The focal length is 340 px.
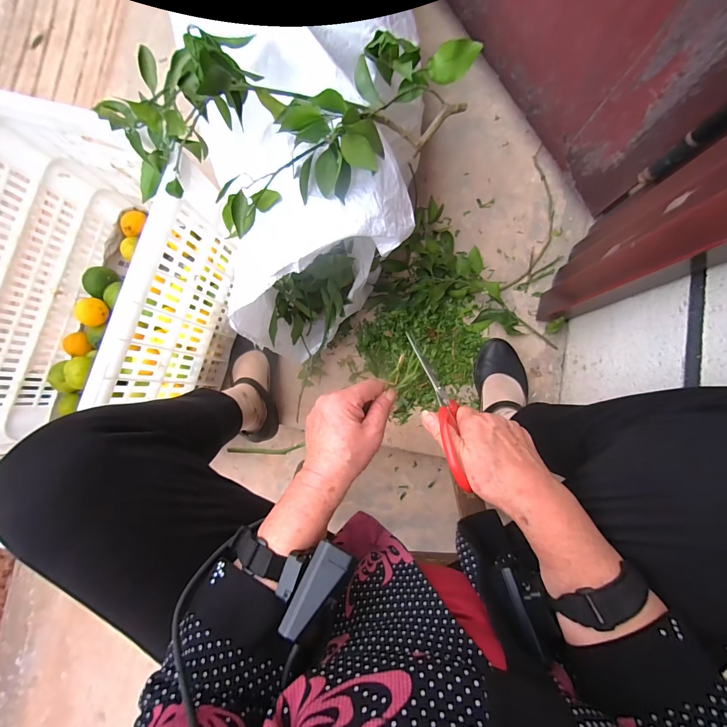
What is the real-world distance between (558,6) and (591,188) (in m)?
0.269

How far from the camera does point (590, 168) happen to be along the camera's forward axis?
1.950 ft

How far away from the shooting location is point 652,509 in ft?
0.894

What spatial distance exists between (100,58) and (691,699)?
142.1 centimetres

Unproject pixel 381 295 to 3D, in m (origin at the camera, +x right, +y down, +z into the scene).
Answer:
(0.037, -0.141, 0.699)

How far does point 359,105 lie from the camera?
400mm

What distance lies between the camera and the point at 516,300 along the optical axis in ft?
2.237

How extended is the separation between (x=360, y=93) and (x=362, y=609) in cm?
55.2

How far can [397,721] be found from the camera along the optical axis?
0.178 metres

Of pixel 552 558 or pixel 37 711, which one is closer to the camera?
pixel 552 558

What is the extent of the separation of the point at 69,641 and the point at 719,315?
1.344 metres

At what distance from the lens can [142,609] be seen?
0.966 ft

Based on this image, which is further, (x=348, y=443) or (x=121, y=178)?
(x=121, y=178)

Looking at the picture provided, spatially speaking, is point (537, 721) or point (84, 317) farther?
point (84, 317)

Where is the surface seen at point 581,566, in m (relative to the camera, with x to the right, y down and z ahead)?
(0.166, 0.155, 0.258)

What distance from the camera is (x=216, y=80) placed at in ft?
1.095

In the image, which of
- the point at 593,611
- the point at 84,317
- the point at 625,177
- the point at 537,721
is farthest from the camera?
the point at 84,317

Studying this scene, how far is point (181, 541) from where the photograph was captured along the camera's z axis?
31.4 centimetres

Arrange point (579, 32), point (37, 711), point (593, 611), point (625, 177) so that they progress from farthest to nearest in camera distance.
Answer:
point (37, 711)
point (625, 177)
point (579, 32)
point (593, 611)

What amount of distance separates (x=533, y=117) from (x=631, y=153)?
0.209 m

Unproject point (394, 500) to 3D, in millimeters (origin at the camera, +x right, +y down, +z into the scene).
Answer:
(71, 311, 772)

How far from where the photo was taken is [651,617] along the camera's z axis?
0.245 metres

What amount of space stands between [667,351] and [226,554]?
0.541 meters
